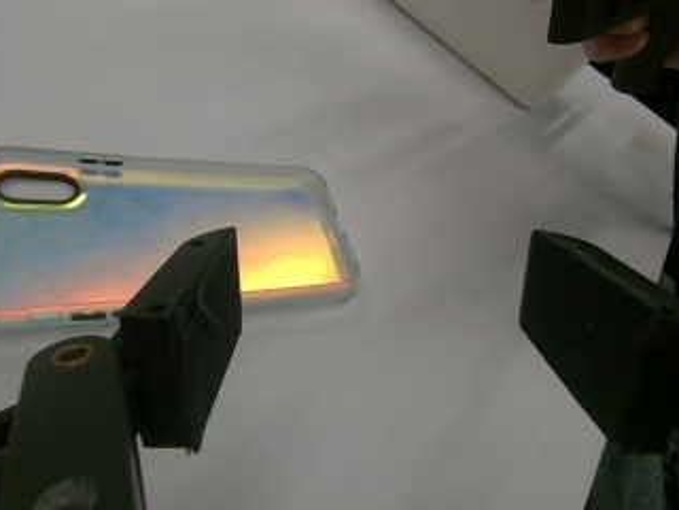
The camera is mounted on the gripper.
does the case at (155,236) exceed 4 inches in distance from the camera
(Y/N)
Y

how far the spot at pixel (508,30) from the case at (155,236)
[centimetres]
roughly 33.2 centimetres

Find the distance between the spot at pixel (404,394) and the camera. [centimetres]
19.7 centimetres from the camera.

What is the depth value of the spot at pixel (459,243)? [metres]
The camera is 0.267 metres from the spot at pixel (459,243).

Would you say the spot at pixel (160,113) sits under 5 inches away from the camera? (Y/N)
N

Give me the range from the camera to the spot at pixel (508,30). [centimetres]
Estimated at 37.5 centimetres.

